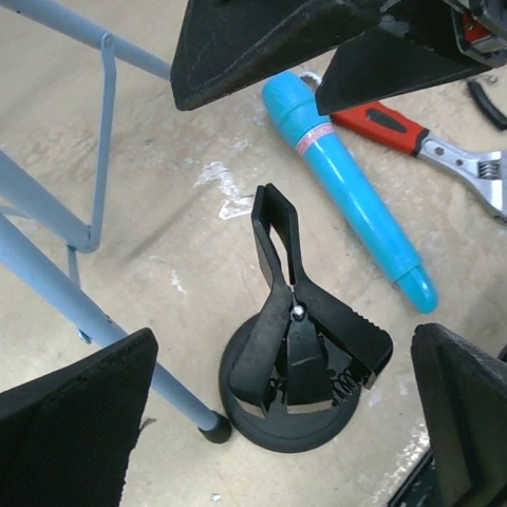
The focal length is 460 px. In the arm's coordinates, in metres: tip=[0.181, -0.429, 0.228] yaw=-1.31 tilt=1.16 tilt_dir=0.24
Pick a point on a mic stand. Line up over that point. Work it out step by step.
Mic stand: at (294, 372)
Going straight down, the gripper lands at: (291, 334)
Offset right in the image: about 0.001 m
Offset up in the image: about -0.013 m
Image right, in the arm's axes = (cos(yaw), sin(yaw)) = (cos(-1.31), sin(-1.31)) = (0.258, -0.966)
Image up, in the arm's axes = (-sin(yaw), cos(yaw)) = (0.966, 0.258)
Move = offset right * image right + offset up * image up = 0.001 * (0.258, -0.966) + (-0.013) * (0.966, 0.258) = (-0.012, -0.004) m
Target = tip + move = (0.181, -0.429) + (-0.012, -0.004) = (0.169, -0.433) m
Distance to move = sqrt((-0.012)^2 + (-0.004)^2) = 0.013 m
Already lined up (within 0.02 m)? 0.013 < 0.02, so yes
